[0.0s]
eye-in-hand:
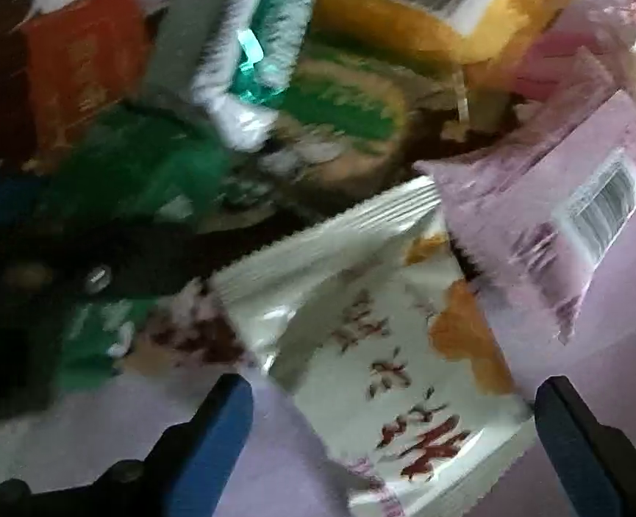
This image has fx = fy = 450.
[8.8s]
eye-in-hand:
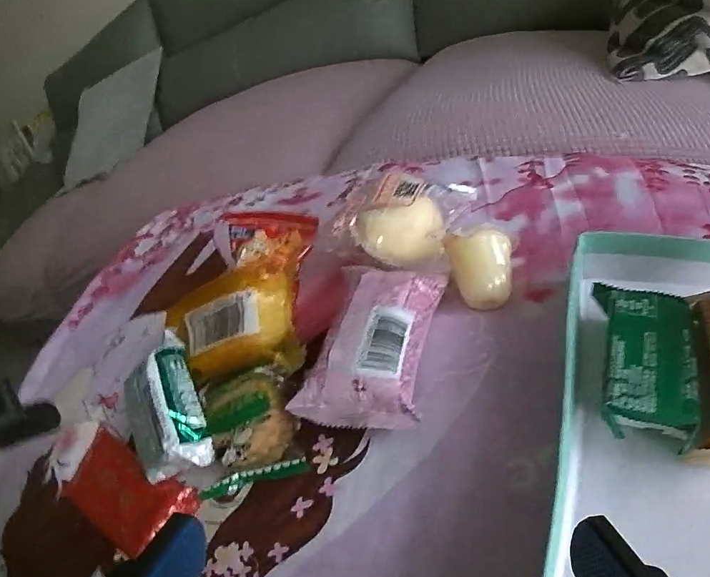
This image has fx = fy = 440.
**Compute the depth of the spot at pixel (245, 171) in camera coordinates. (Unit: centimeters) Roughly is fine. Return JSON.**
{"estimate_cm": 58}

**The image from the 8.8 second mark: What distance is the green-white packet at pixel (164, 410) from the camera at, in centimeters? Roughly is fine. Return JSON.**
{"estimate_cm": 20}

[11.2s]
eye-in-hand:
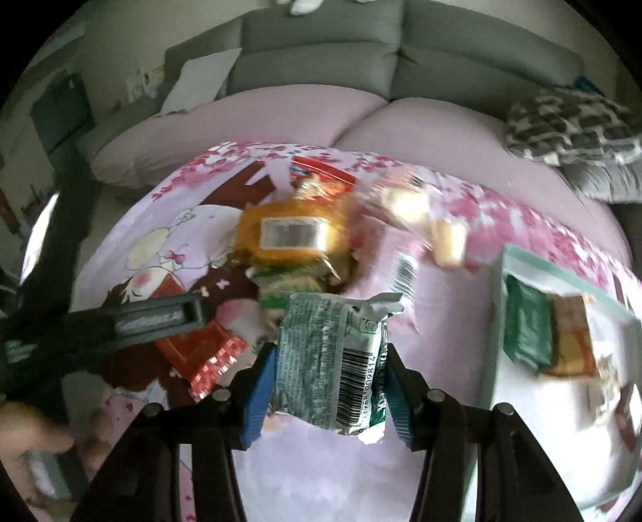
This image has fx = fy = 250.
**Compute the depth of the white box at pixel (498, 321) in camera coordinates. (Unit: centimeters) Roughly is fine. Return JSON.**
{"estimate_cm": 15}

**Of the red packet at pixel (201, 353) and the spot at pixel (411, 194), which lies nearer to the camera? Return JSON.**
{"estimate": "red packet at pixel (201, 353)"}

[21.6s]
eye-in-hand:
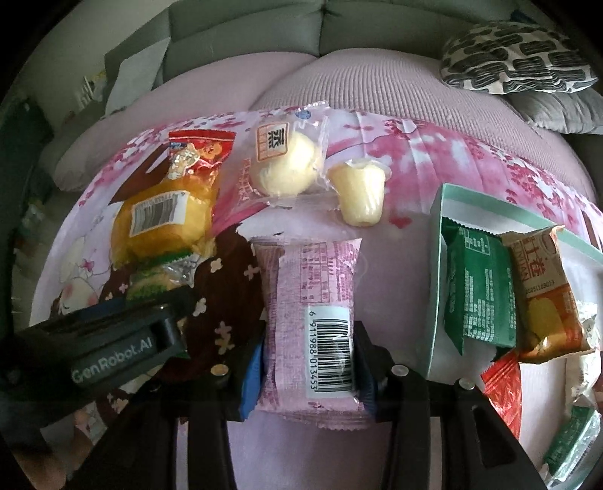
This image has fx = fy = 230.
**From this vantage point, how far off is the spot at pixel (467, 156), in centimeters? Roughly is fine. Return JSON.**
{"estimate_cm": 18}

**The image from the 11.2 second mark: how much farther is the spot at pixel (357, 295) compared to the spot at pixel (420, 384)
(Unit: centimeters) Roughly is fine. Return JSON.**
{"estimate_cm": 9}

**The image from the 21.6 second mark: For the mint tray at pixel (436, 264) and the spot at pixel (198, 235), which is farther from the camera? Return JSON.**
{"estimate": "spot at pixel (198, 235)"}

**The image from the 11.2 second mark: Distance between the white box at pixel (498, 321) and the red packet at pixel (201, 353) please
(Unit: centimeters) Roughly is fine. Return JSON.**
{"estimate_cm": 23}

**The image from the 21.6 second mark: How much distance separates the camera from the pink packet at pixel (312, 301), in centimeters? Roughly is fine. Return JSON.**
{"estimate_cm": 10}

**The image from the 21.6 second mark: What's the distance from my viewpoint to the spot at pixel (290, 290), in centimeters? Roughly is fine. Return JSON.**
{"estimate_cm": 11}

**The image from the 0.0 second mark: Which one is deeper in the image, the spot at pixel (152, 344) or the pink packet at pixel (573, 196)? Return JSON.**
{"estimate": "spot at pixel (152, 344)"}

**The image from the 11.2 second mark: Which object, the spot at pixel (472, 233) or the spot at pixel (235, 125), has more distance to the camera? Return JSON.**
{"estimate": "spot at pixel (235, 125)"}

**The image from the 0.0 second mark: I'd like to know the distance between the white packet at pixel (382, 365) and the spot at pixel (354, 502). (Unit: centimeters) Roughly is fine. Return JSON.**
{"estimate_cm": 4}

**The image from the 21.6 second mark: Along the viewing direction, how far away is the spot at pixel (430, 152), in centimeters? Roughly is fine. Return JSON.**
{"estimate_cm": 18}

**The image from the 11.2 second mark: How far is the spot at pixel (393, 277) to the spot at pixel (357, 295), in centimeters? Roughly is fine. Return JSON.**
{"estimate_cm": 3}

